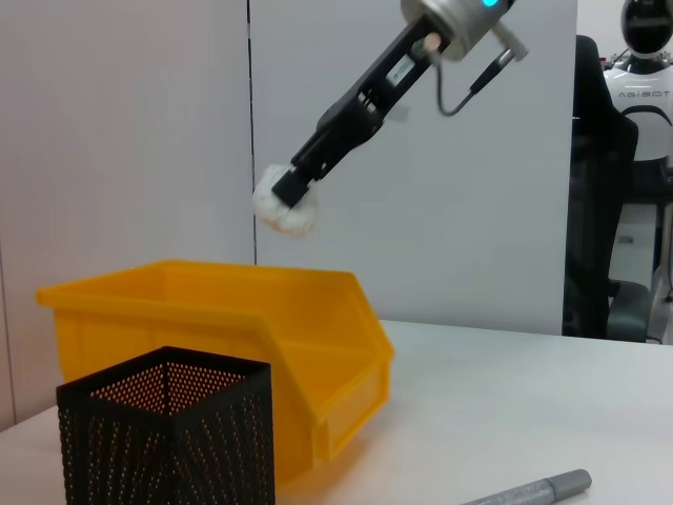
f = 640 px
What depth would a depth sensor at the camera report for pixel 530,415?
20.6in
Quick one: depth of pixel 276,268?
20.2in
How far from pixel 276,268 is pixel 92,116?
9.3in
